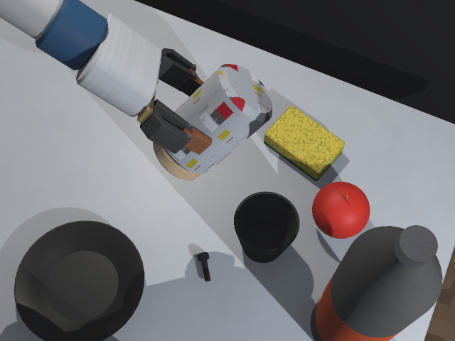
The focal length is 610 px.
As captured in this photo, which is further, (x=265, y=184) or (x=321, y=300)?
(x=265, y=184)

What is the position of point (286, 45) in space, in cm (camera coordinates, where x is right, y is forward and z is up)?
(11.2, 116.1, 23.7)

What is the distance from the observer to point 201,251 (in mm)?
798

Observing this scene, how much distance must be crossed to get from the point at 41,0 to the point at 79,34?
42 millimetres

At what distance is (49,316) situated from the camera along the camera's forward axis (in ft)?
2.462

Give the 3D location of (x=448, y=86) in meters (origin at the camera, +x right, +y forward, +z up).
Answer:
(0.383, 1.056, 0.146)

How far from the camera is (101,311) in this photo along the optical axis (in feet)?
2.488

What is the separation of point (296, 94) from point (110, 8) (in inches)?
13.05

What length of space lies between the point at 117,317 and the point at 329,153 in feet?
1.150

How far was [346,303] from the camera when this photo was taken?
22.29 inches

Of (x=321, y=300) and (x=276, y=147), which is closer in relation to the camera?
(x=321, y=300)

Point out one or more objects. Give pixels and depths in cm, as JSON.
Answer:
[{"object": "sponge", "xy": [303, 143], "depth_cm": 83.6}, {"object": "bolt", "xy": [205, 265], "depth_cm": 77.8}]

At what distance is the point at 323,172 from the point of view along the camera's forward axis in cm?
84.4

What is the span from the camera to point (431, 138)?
875mm

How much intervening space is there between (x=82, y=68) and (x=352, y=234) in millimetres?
399

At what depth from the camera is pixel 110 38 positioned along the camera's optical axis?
1.831 ft

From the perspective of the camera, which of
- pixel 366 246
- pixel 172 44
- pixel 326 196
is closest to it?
pixel 366 246

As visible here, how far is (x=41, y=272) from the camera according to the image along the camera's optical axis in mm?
775
